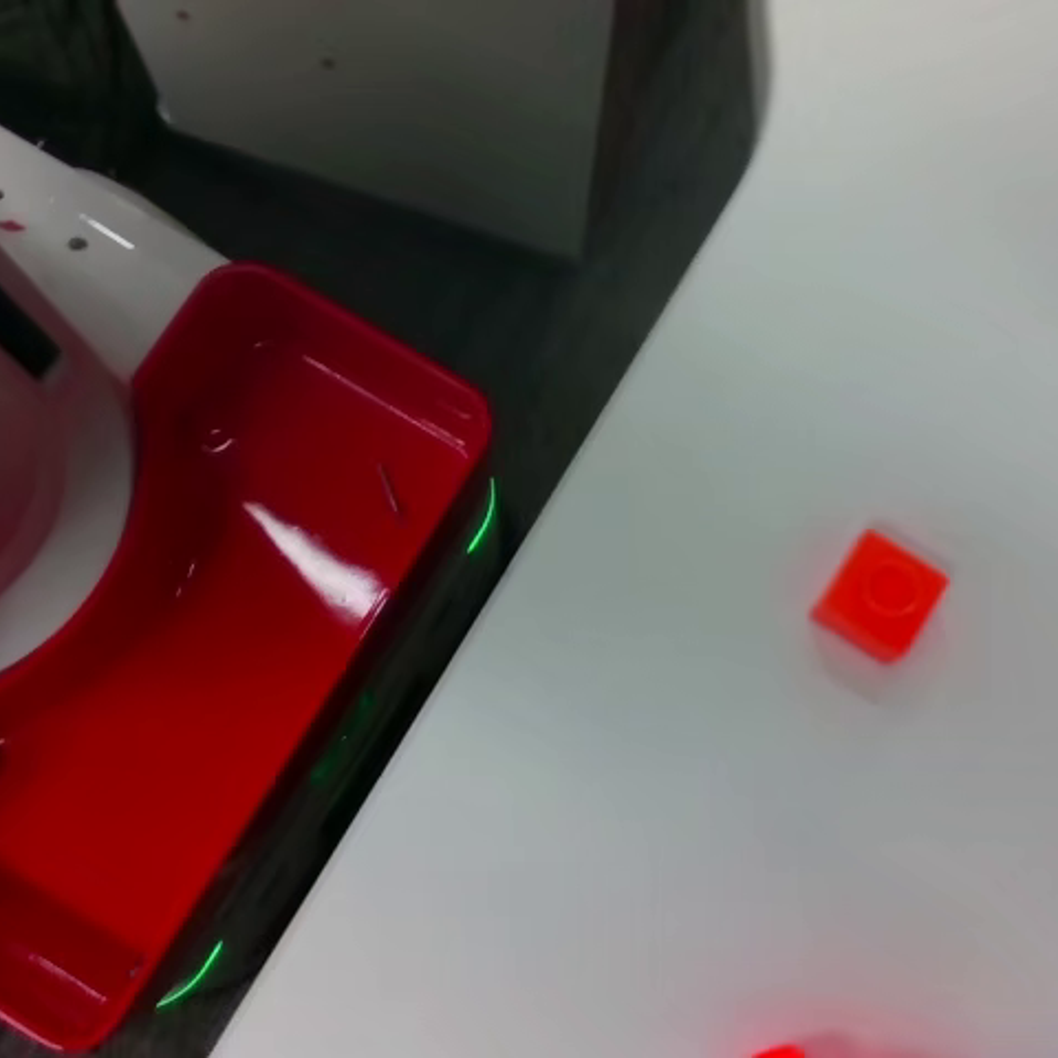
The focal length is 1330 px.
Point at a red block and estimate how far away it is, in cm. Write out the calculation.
Pixel: (882, 598)
Edges: (851, 643), (911, 551)
Size in the image = √((911 - 851)² + (643 - 551)²) = 110 px
Real size ≈ 1.8 cm
Distance from the camera = focal length × real size / size in the image = 1330 × 1.8 / 110 = 21.8 cm
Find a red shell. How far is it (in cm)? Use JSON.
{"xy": [186, 664], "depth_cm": 73.5}
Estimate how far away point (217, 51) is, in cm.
83.8
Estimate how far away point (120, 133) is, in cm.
96.7
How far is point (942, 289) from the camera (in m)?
0.229
